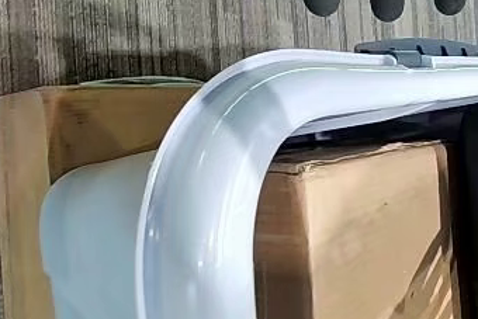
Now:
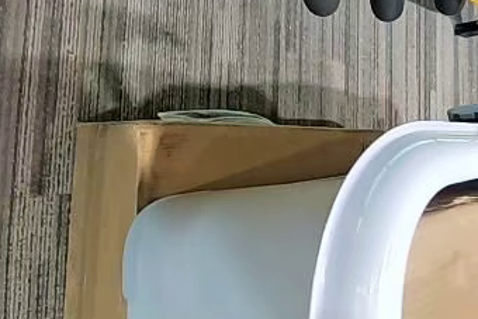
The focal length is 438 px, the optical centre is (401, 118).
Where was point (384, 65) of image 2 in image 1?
[335, 23]
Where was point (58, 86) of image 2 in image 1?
out of view
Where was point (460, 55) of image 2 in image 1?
[416, 10]
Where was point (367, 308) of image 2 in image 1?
[206, 245]
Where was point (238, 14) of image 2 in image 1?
out of view
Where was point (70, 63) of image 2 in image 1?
out of view
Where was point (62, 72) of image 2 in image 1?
out of view
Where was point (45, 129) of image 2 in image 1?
out of view
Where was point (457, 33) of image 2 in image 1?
out of view
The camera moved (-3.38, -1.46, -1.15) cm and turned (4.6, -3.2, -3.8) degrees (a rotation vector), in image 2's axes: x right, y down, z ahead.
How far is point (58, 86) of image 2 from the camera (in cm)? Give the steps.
Same point in image 1: out of view, so can't triangulate
Depth: about 43.9 cm
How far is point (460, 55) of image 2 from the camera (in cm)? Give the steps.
Same point in image 1: (416, 10)
Lens distortion: small
Without the rotation = (416, 10) rotated by (-4.6, 3.2, 3.8) degrees = (446, 48)
Parallax in x = 446 - 460 = -14 px
Pixels from centre = 446 - 401 = 45 px
Depth = (focal length * move right - pixels from centre * move ahead) / parallax = (438 * (-3.38) - 45 * (-1.15)) / (-14) = (-1480.44 - (-51.75)) / (-14) = -1428.69 / (-14) = 102.0 cm
